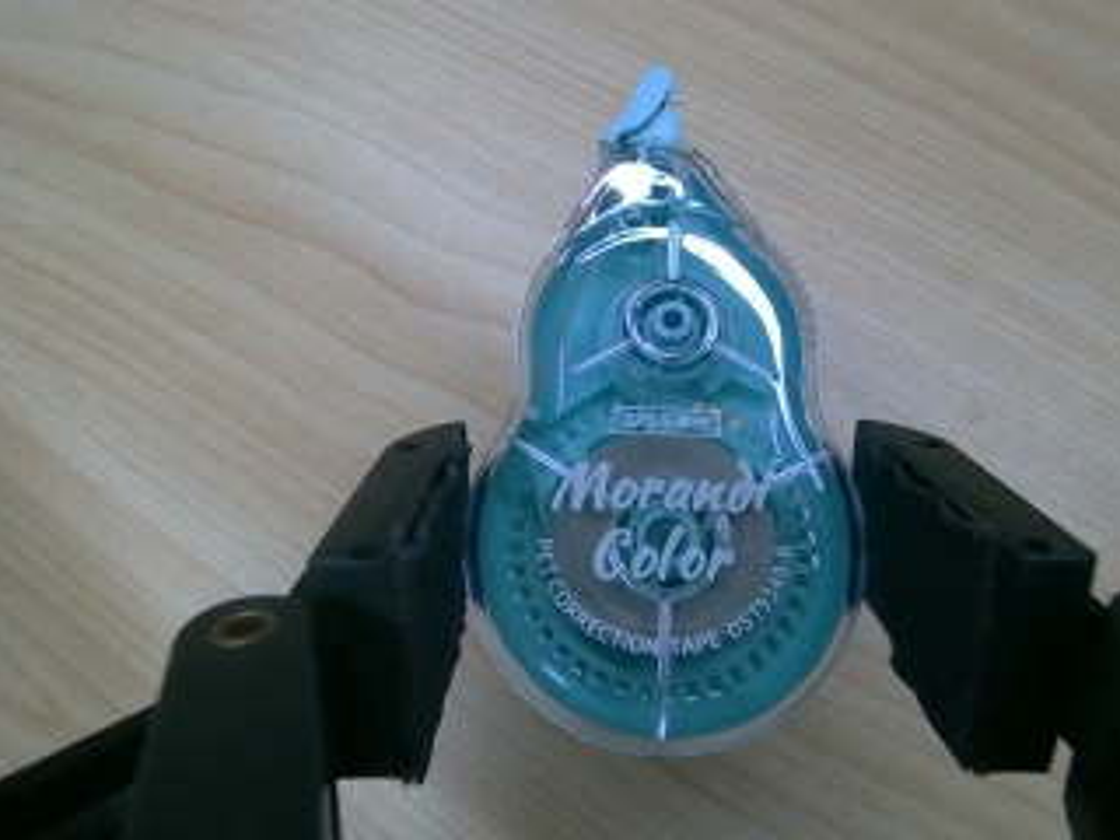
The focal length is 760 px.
[INFO] width of the teal correction tape dispenser in scene (centimetres): 3.7
[INFO] the teal correction tape dispenser actual length (centimetres): 6.1
